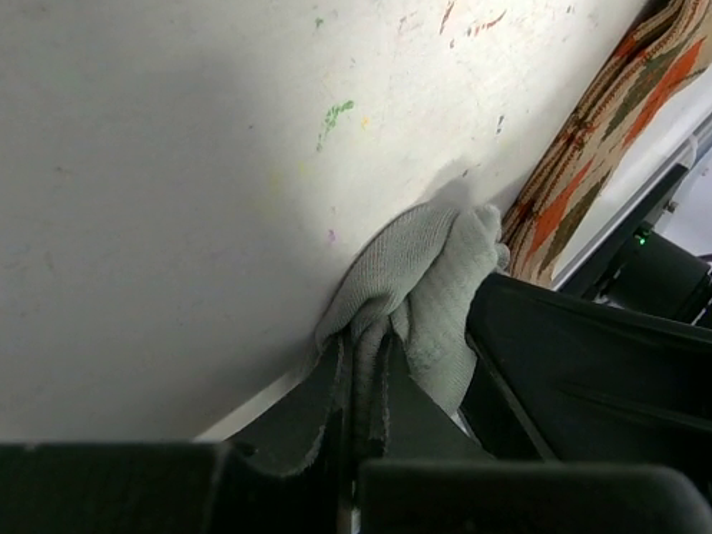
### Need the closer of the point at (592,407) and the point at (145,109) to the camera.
The closer one is the point at (145,109).

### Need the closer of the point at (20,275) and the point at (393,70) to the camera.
The closer one is the point at (20,275).

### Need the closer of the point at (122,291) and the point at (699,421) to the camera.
The closer one is the point at (122,291).

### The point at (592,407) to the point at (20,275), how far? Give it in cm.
My estimate is 12.5cm.

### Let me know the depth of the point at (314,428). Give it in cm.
I'd estimate 8.4cm.

